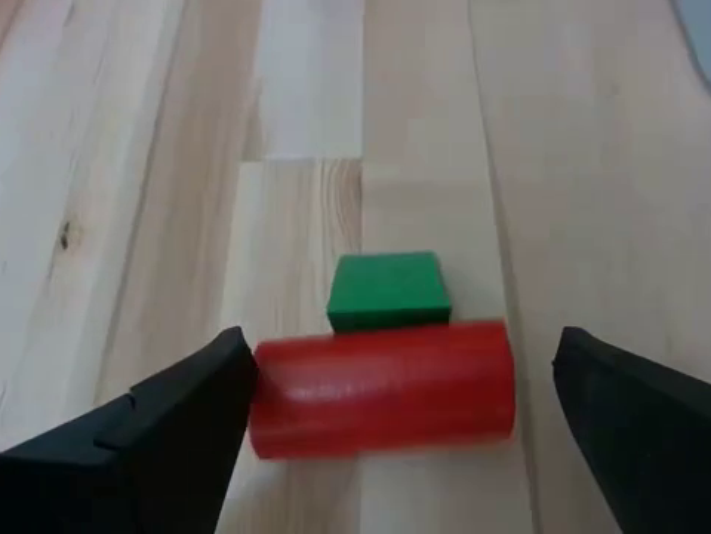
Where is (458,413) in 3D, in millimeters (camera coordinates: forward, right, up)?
(110, 24, -34)

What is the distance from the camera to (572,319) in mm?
142

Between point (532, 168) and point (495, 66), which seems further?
point (495, 66)

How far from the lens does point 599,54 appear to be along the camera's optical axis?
185 millimetres

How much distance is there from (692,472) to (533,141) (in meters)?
0.13

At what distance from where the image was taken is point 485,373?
0.11 metres

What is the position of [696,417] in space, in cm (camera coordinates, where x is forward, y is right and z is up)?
(6.6, 4.8, -2.1)

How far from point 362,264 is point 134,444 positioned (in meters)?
0.09

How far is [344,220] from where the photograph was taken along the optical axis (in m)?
0.16

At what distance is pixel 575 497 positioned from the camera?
0.400 ft

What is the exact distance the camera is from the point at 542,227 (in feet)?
0.51

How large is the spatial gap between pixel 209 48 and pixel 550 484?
200 mm

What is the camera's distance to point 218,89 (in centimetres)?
18.9

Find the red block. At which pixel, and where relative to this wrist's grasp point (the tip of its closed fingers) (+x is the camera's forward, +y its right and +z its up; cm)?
(381, 389), offset (0.2, -0.5, -0.8)

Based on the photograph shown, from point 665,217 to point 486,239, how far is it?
0.06 metres

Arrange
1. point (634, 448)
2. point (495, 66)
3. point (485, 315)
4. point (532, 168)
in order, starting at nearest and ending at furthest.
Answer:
1. point (634, 448)
2. point (485, 315)
3. point (532, 168)
4. point (495, 66)

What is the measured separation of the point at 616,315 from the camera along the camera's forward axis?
142 mm

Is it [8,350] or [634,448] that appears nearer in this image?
[634,448]
